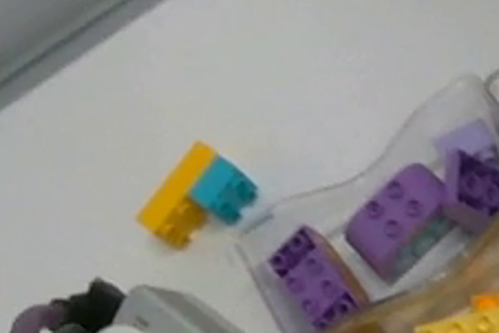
Input: Imagine someone sliding the purple brick at (323, 289) over to the purple lego at (400, 223). Right or left, in the image?
Output: right
Input: Hey, quick question: would the purple lego at (400, 223) be too wide for the gripper if the fingers open to 4 centimetres? Return a boolean.
Output: True
Input: in the photo, does the purple brick at (323, 289) have to go down or up to get to the purple lego at (400, 223)?
Output: up
